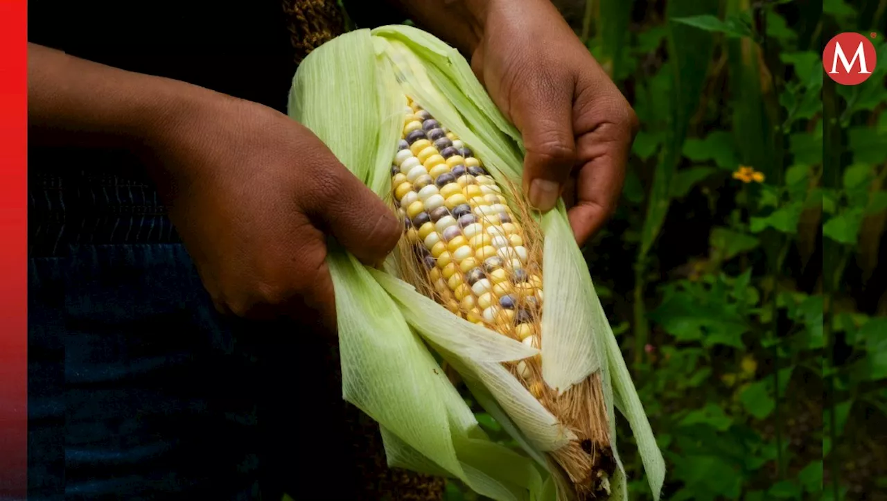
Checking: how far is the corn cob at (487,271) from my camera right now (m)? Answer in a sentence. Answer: Seen from the camera, the corn cob at (487,271) lies at a depth of 0.576 meters.
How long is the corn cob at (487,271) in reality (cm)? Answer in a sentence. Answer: The estimate for the length of the corn cob at (487,271) is 19.0 centimeters.
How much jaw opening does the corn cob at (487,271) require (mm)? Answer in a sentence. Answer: The corn cob at (487,271) measures 54 millimeters across.
